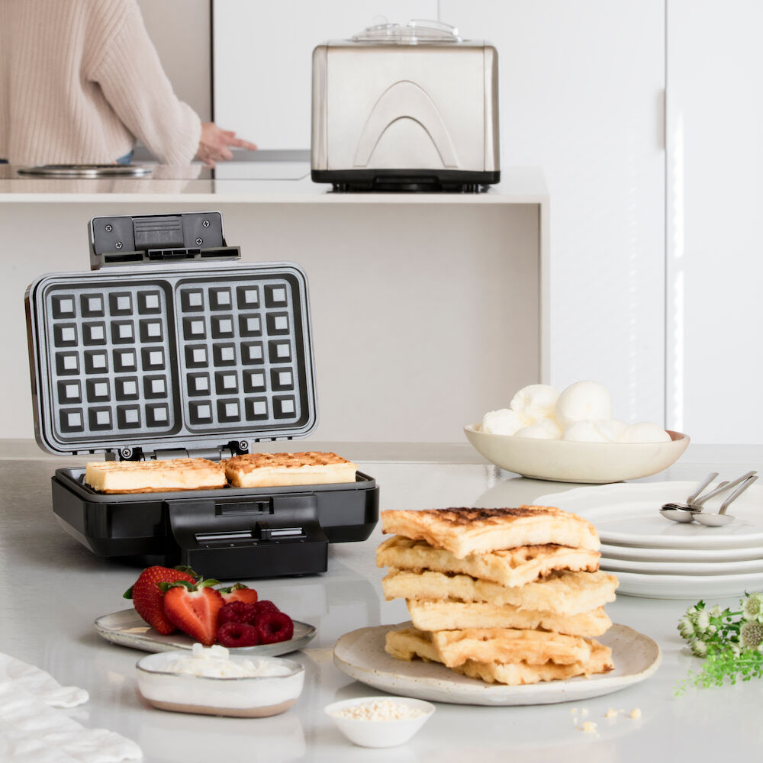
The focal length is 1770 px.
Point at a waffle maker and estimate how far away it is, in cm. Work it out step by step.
Position in the image: (184, 398)
Endpoints: (95, 218), (272, 575)
Size in the image = sqrt((272 - 95)^2 + (575 - 218)^2) = 398 px
True size: about 35.9 cm
Depth = focal length * true size / size in the image = 1770 * 35.9 / 398 = 159.7 cm
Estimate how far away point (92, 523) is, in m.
1.414
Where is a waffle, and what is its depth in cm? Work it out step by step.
Position in the image: (523, 597)
Endpoints: (381, 583), (613, 594)
Size in the image = sqrt((613 - 381)^2 + (594 - 583)^2) = 232 px
True size: about 15.2 cm
Depth = focal length * true size / size in the image = 1770 * 15.2 / 232 = 116.0 cm
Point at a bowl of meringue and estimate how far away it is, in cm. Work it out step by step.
Position in the image: (572, 437)
Endpoints: (465, 426), (685, 449)
Size in the image = sqrt((685 - 465)^2 + (449 - 426)^2) = 221 px
True size: about 21.7 cm
Depth = focal length * true size / size in the image = 1770 * 21.7 / 221 = 173.8 cm
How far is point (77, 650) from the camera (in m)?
1.247
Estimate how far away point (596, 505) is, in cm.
151.7
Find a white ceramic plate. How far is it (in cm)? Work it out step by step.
Position in the image: (476, 691)
Endpoints: (336, 666), (652, 671)
Size in the image = sqrt((652 - 336)^2 + (671 - 666)^2) = 316 px
True size: about 20.4 cm
Depth = focal length * true size / size in the image = 1770 * 20.4 / 316 = 114.3 cm
